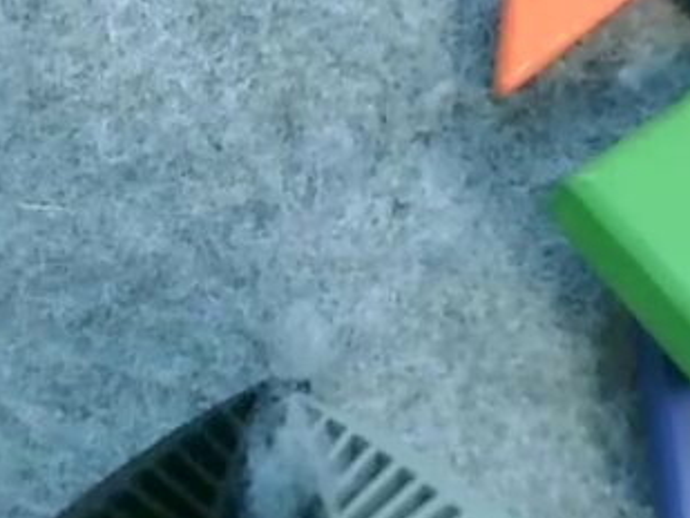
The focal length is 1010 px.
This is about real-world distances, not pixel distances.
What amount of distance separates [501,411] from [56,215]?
6.4 centimetres

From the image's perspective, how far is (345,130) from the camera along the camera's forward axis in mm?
131

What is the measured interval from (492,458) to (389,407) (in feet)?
0.047

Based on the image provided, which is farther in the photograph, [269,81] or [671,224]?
[269,81]

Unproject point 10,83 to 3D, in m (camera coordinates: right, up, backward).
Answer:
(-0.045, 0.023, -0.134)

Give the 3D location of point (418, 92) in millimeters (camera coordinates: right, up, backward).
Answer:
(10, 21, -130)

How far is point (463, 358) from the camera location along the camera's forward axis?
0.424 ft

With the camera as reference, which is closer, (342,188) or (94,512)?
(94,512)

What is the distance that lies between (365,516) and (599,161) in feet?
0.150

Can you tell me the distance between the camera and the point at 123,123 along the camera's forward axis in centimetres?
13.3

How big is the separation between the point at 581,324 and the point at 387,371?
0.083ft

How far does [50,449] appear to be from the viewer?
5.27 inches

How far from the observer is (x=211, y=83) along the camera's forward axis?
132mm

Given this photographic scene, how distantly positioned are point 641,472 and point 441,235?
0.127 ft

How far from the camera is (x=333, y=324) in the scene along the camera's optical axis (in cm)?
13.0

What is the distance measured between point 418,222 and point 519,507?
38 mm

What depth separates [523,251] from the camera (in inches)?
5.07

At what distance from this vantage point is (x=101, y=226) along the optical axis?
0.133 metres

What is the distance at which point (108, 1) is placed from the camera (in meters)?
0.133

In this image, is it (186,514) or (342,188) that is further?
(342,188)

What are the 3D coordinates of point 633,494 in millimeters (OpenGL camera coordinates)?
(36, -30, -127)
